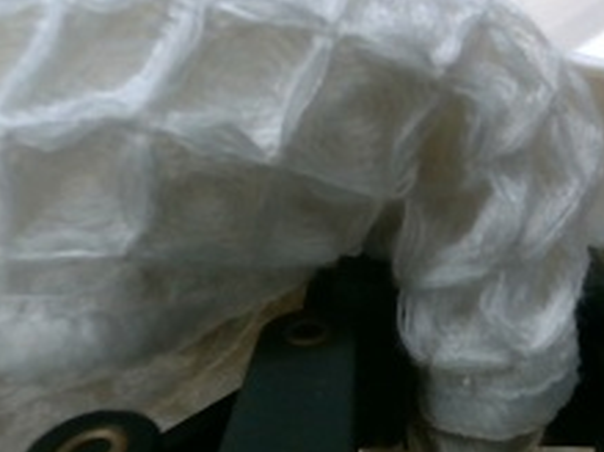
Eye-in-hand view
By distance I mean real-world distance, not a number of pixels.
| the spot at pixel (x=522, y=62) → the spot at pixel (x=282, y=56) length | 3 cm |
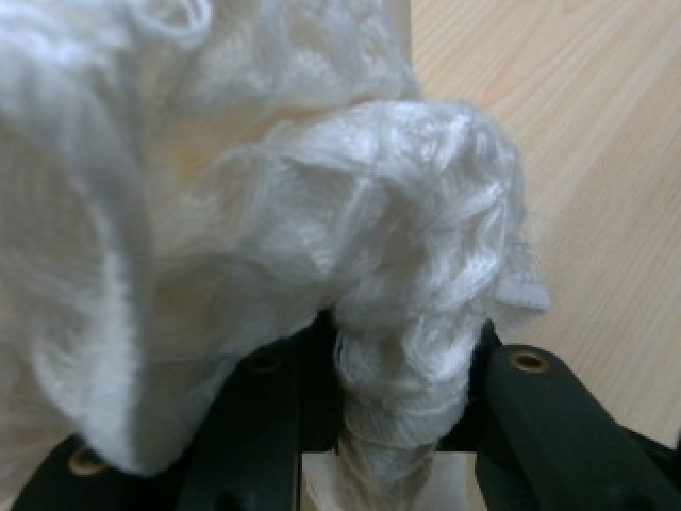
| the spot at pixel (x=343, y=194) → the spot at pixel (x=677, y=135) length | 22 cm |
